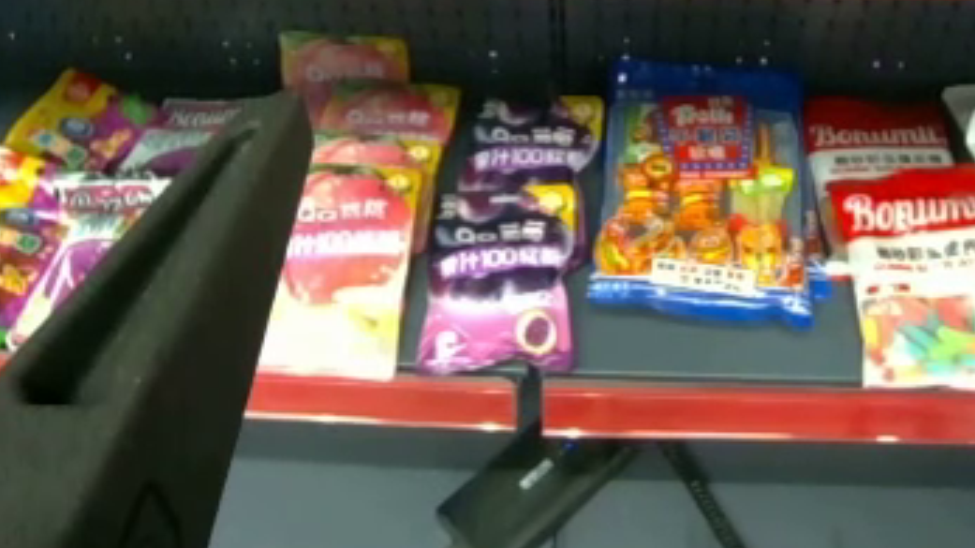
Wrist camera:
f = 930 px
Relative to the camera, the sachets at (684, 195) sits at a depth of 70.9cm.
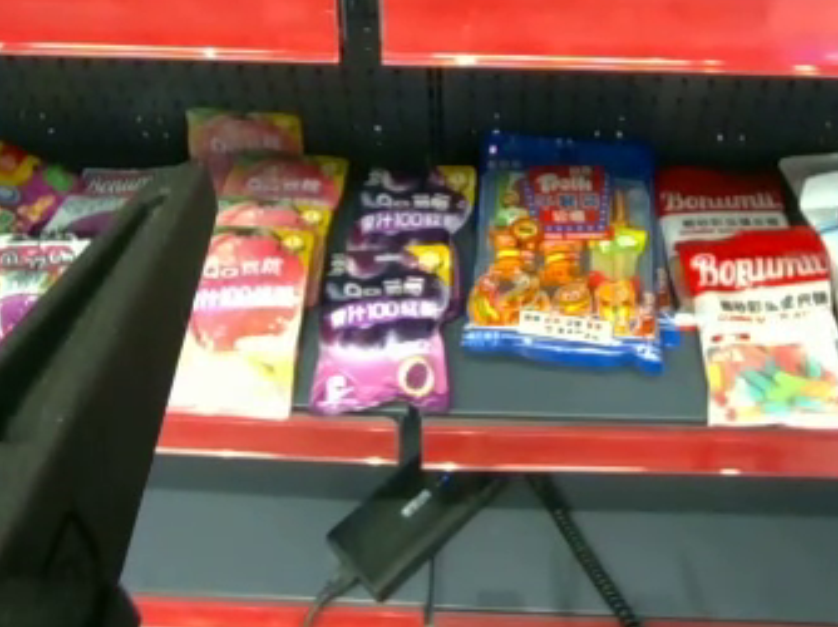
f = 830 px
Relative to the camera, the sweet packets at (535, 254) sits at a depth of 70.8cm.
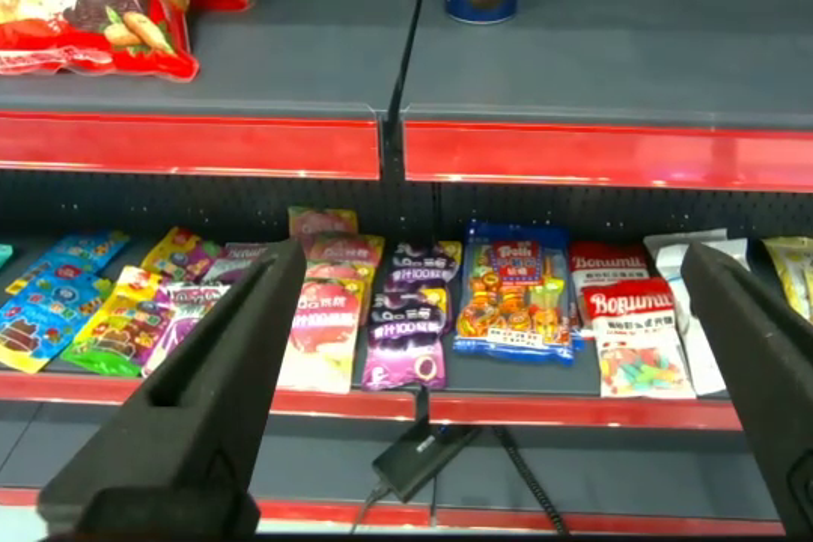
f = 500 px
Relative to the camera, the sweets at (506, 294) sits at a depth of 70.9cm.
